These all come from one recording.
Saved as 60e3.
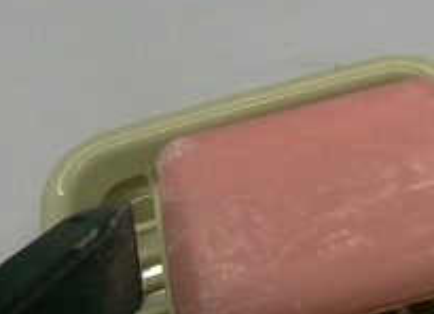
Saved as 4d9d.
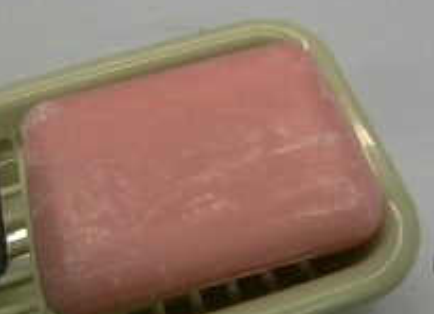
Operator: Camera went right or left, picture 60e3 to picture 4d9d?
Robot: right
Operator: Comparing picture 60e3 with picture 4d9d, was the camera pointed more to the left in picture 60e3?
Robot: yes
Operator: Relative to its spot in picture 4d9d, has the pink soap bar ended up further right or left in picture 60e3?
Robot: right
